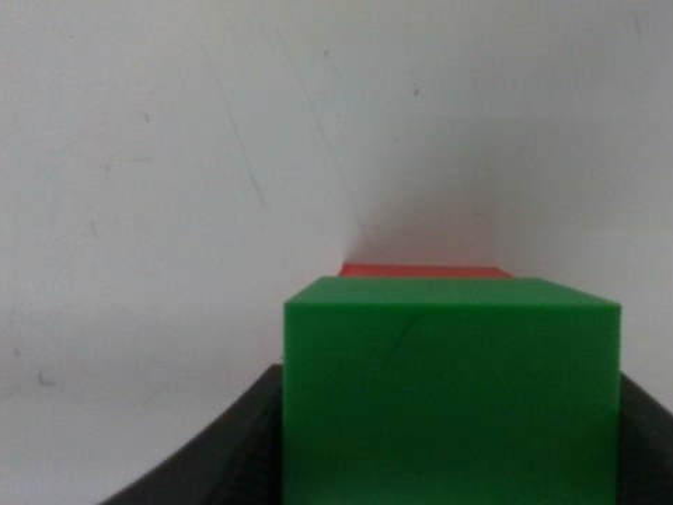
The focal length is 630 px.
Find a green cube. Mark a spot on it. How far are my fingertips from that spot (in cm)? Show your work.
Where the fingertips would meet: pixel (437, 420), depth ≈ 11.9 cm
Green cube: pixel (453, 372), depth ≈ 10.4 cm
Forward = object depth − fingertip depth = 10.4 − 11.9 = -1.5 cm
Right of the fingertips ≈ 0.2 cm
Down from the fingertips ≈ -1.2 cm
Straight-line distance = √(forward² + right² + down²) = √((-1.5)² + 0.2² + (-1.2)²) = 1.9 cm
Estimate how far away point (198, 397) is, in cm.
19.9
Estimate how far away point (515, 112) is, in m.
0.197
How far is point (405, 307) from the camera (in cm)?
10.4
